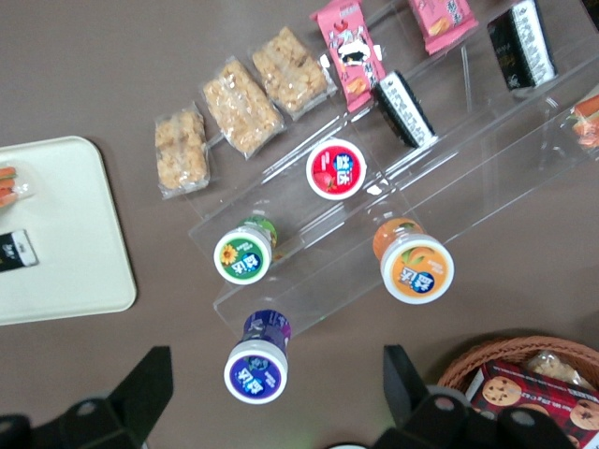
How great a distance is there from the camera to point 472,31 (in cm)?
39.6

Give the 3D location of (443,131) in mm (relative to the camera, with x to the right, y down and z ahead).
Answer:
(185, -124, 477)

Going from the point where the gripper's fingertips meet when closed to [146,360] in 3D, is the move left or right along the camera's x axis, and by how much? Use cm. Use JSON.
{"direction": "left", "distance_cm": 4.4}

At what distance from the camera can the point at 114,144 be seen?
1.660 ft

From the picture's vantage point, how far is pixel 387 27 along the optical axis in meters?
0.451

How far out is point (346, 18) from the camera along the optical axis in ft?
1.287

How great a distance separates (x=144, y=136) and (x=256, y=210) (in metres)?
0.188

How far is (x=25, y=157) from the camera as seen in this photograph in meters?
0.515

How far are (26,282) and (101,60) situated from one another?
0.362 meters

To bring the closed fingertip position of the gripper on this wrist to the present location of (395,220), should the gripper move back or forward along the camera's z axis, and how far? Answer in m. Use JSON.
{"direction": "forward", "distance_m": 0.195}

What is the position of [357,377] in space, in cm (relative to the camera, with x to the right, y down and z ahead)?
(8.4, 24.1, 56.8)

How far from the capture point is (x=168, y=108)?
490 mm

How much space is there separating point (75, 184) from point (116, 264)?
13.0 cm

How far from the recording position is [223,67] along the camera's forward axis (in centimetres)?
47.0

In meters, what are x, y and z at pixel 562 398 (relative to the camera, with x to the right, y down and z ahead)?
(0.331, 0.223, 0.458)

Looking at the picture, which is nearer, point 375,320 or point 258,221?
point 258,221

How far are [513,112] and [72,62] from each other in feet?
1.780

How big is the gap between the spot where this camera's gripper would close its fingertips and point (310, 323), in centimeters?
24.4

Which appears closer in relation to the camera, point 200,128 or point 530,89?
point 530,89

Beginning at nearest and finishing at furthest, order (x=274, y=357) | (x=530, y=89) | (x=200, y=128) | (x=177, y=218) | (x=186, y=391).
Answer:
1. (x=274, y=357)
2. (x=530, y=89)
3. (x=200, y=128)
4. (x=177, y=218)
5. (x=186, y=391)

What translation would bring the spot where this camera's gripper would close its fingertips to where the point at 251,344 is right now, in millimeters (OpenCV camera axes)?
(-36, 51, 160)

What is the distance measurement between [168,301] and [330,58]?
0.421m

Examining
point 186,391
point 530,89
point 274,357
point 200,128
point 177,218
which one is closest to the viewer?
point 274,357

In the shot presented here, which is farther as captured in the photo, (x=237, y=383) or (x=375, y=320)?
(x=375, y=320)

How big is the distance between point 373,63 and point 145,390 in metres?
0.393

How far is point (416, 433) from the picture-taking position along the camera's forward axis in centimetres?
8.1

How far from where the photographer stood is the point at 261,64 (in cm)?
44.3
